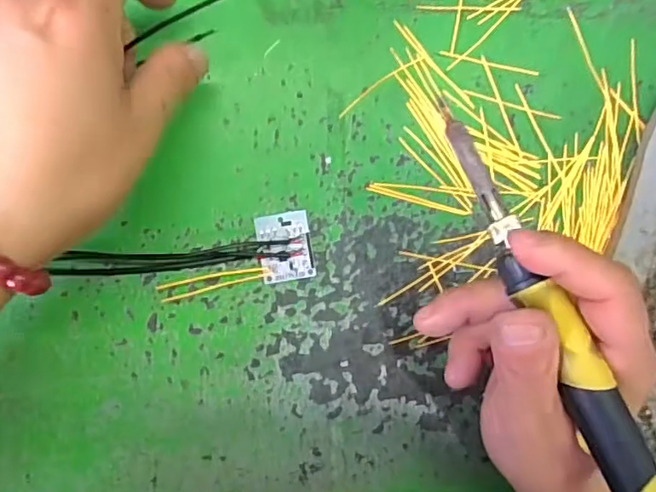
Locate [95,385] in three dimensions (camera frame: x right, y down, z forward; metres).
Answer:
(-0.109, 0.066, 0.273)

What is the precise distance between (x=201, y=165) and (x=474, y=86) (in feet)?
0.458

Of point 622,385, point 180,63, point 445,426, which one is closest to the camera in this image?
point 622,385

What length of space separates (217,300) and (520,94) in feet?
0.598

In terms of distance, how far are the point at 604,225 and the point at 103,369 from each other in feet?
0.845

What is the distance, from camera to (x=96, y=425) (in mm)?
275

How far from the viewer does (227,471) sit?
0.931ft

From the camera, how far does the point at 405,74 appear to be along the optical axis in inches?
11.12

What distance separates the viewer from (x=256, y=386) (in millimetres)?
283

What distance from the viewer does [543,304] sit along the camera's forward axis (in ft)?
0.682

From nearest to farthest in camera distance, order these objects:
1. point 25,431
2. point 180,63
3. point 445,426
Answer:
point 180,63 < point 25,431 < point 445,426

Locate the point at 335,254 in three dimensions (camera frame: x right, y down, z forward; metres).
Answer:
(0.004, 0.004, 0.283)

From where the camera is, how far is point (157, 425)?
27.8cm

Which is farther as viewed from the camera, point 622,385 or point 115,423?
point 115,423

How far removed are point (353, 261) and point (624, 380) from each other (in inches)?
5.05

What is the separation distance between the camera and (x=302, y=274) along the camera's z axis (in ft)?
0.910

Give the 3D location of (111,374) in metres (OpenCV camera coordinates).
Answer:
(-0.102, 0.061, 0.274)

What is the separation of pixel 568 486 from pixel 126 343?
20.2 centimetres

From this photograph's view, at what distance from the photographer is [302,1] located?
0.275 meters

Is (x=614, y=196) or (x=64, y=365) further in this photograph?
(x=614, y=196)

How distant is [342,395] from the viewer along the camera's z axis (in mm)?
290

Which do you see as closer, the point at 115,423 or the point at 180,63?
the point at 180,63

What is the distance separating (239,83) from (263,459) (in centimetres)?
18.2
